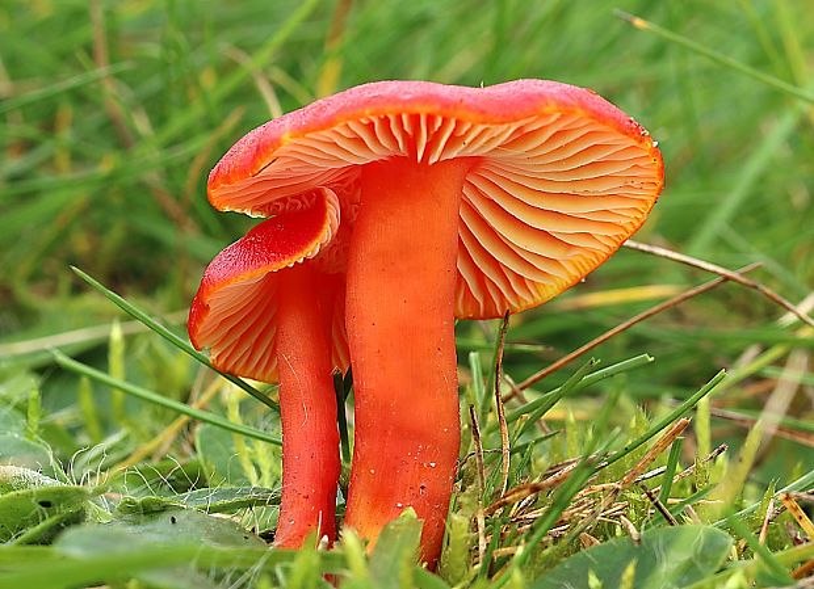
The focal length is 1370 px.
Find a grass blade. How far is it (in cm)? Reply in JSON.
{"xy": [163, 400], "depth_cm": 16.3}
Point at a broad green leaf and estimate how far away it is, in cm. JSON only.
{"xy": [155, 531], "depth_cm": 15.2}
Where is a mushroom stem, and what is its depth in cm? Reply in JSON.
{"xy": [405, 346], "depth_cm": 16.0}
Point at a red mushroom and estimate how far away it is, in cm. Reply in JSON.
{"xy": [445, 242], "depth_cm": 16.3}
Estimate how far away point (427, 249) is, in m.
0.162
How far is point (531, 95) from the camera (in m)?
0.143
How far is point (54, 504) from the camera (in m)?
0.153
